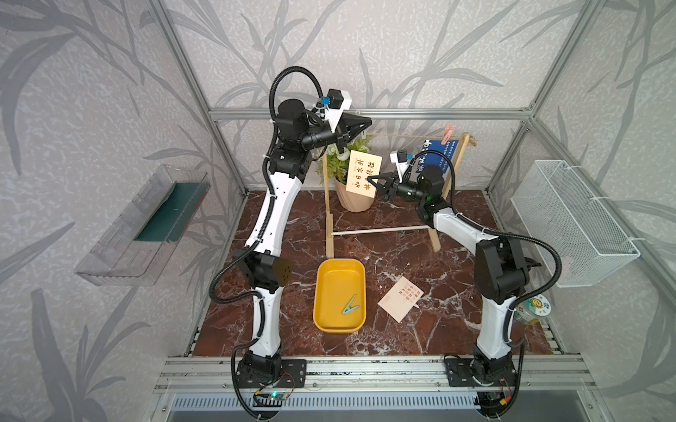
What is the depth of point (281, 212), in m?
0.558
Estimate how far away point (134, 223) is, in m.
0.666
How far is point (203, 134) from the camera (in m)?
0.964
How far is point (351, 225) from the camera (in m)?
1.099
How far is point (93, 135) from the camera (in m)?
0.560
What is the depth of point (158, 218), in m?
0.705
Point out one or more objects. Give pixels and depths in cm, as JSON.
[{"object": "cream postcard red stamps", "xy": [404, 295], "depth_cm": 89.8}, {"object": "yellow plastic tray", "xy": [337, 282], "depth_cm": 92.1}]
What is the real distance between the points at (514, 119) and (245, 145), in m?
1.081
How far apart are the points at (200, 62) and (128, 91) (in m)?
0.270
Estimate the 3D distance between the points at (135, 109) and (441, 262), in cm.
105.7
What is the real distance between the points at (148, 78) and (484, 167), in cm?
126.0
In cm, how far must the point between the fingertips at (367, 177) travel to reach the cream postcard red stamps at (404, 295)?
42.6
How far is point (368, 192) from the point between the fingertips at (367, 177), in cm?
5.0
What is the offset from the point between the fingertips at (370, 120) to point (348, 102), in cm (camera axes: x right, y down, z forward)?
-5.5, -0.6, -9.6
